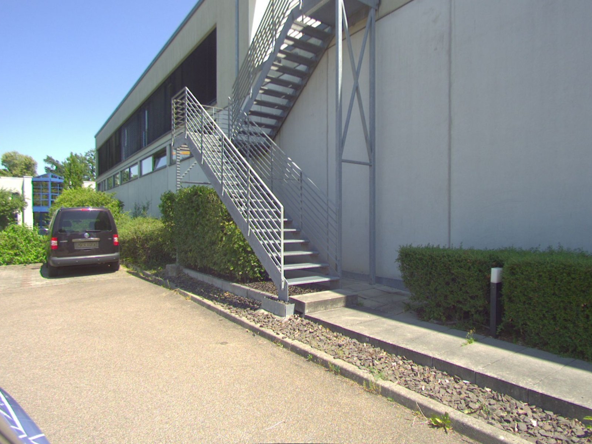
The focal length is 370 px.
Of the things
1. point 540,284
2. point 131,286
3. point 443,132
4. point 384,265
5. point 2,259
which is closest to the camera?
point 540,284

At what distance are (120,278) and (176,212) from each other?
2786 mm

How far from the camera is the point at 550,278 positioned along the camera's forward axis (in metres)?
3.45

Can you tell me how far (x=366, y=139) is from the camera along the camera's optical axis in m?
6.54

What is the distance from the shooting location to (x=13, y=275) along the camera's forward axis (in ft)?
36.0

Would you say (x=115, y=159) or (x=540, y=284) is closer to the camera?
(x=540, y=284)

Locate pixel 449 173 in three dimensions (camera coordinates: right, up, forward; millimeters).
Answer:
(2336, 716, 5587)

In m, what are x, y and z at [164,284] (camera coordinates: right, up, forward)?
(-2.99, -1.38, 8.48)

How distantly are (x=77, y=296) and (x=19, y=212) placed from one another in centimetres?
5174

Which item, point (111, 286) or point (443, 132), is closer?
point (443, 132)

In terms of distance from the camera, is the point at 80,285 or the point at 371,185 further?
the point at 80,285

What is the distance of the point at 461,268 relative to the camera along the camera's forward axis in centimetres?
417

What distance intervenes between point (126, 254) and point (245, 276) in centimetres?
671

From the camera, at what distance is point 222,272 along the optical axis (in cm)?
697

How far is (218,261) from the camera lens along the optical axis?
22.8 feet

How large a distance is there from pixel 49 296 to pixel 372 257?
21.5ft

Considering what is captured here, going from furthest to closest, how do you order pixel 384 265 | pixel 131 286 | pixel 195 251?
pixel 131 286
pixel 195 251
pixel 384 265

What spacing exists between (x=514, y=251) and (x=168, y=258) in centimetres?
881

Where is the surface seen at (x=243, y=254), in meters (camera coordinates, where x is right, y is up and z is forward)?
(-0.98, -0.58, 6.92)

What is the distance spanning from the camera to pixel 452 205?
5584 mm

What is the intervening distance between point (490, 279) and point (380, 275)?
2.78m

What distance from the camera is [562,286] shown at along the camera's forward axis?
341 cm

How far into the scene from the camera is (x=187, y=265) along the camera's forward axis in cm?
837
